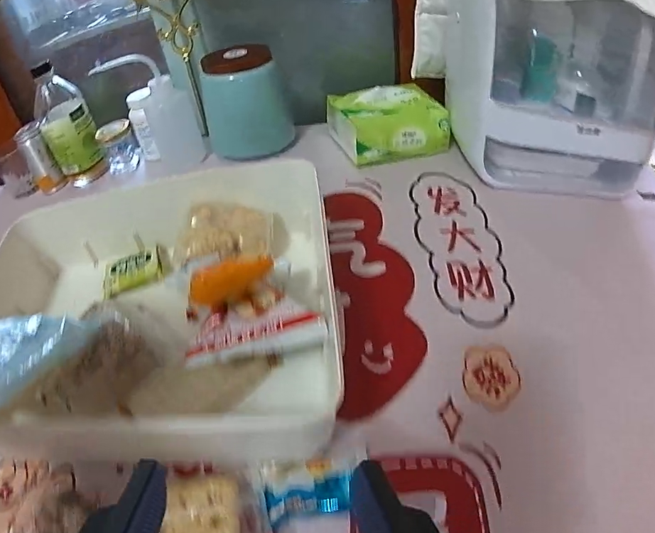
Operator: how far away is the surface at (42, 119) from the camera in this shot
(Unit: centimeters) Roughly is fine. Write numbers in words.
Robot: fifty centimetres
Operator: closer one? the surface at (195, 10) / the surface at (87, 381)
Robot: the surface at (87, 381)
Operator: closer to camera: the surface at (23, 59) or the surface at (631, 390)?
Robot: the surface at (631, 390)
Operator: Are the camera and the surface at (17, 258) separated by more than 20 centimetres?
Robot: yes
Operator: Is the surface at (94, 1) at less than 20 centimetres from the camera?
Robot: no
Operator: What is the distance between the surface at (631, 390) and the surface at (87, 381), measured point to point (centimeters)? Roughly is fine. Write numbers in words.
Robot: forty-five centimetres
